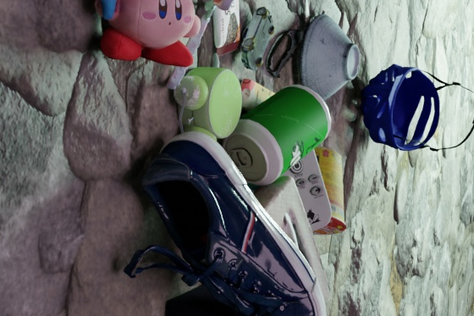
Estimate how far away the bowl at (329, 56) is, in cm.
117.1
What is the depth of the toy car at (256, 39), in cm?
98.8
